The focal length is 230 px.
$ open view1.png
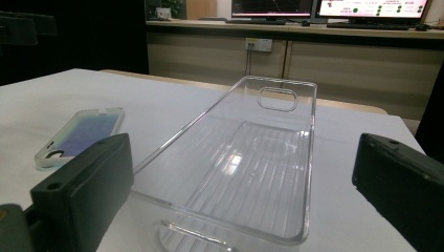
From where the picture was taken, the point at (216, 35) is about 151.0 centimetres away.
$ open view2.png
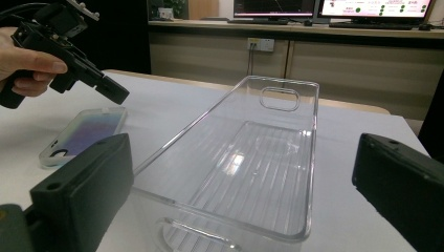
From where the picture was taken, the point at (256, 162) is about 26.8 centimetres away.
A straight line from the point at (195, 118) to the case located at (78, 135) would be 17.0 centimetres long.
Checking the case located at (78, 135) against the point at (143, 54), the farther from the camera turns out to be the point at (143, 54).
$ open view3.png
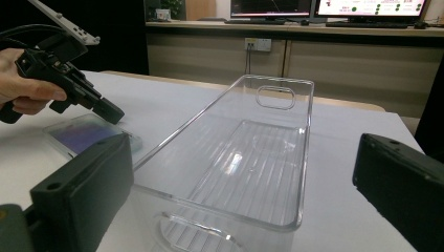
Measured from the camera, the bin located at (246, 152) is 28.5 centimetres away.
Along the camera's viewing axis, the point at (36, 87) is 27.0 centimetres out.
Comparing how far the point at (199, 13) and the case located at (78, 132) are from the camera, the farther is the point at (199, 13).
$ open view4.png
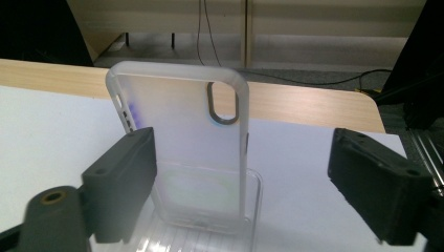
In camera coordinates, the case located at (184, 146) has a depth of 14.5 centimetres.
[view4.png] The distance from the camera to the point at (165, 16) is 130.7 centimetres.
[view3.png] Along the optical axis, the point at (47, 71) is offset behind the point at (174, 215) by 15.5 centimetres.
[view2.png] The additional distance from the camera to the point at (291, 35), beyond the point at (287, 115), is 102.5 centimetres.
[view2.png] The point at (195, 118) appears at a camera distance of 37.5 centimetres.
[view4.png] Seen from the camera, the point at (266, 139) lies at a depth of 26.4 centimetres.
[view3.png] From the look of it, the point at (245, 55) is 151.2 centimetres from the camera.
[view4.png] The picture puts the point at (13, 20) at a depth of 102.0 centimetres.
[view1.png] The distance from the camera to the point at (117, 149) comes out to 7.8 centimetres.
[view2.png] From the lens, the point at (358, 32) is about 117.3 centimetres away.
